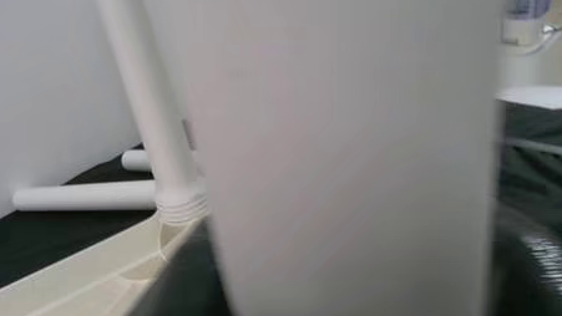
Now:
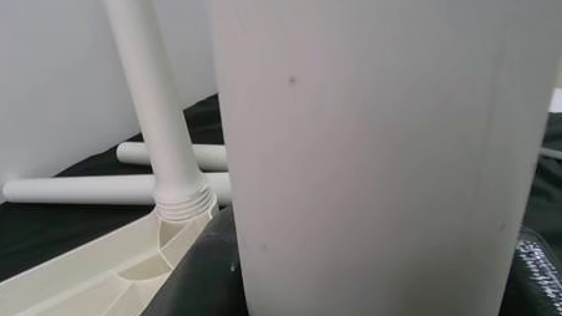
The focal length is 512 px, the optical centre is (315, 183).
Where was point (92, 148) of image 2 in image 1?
[100, 157]
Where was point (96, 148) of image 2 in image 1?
[103, 157]
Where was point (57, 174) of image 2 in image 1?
[66, 182]
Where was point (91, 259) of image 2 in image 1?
[93, 261]
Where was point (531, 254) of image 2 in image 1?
on the gripper
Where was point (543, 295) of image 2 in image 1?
on the gripper
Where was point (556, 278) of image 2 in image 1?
on the gripper
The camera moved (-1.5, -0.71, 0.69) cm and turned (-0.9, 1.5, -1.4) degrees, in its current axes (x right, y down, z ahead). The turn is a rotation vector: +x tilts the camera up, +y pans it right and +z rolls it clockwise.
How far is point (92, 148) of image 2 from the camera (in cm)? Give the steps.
Same point in image 1: (100, 157)
Lens distortion: small
Corrected for the turn = (100, 157) rotated by (0.9, -1.5, 1.4) degrees = (85, 143)
Disparity in x = 85 - 92 = -7 px, too small to triangulate
Depth ≈ 64.9 cm
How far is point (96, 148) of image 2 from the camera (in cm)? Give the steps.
Same point in image 1: (103, 157)
Lens distortion: small
Corrected for the turn = (103, 157) rotated by (0.9, -1.5, 1.4) degrees = (88, 143)
Disparity in x = 88 - 96 = -8 px, too small to triangulate
Depth ≈ 65.4 cm
